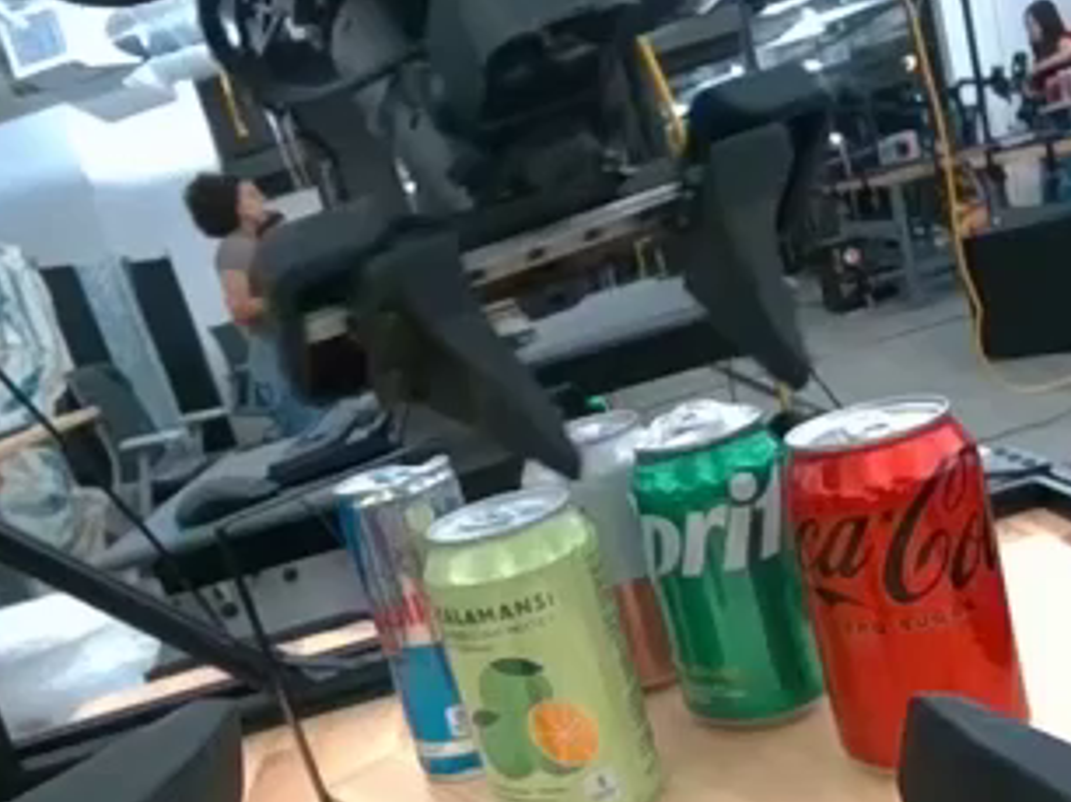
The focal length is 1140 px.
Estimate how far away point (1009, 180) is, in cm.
451.1
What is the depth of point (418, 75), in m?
0.35
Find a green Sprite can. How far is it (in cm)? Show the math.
Pixel: (729, 572)
Edge pixels: (695, 400), (747, 721)
Size in pixels = √((747 − 695)² + (721 − 400)²) = 325 px
True size ≈ 13.3 cm
Distance from the camera = focal length × true size ÷ size in pixels = 1140 × 13.3 ÷ 325 = 46.7 cm
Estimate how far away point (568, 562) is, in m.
0.39
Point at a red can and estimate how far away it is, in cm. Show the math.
Pixel: (904, 572)
Edge pixels: (809, 600), (999, 566)
Size in pixels = √((999 − 809)² + (600 − 566)²) = 193 px
True size ≈ 6.2 cm
Distance from the camera = focal length × true size ÷ size in pixels = 1140 × 6.2 ÷ 193 = 36.6 cm
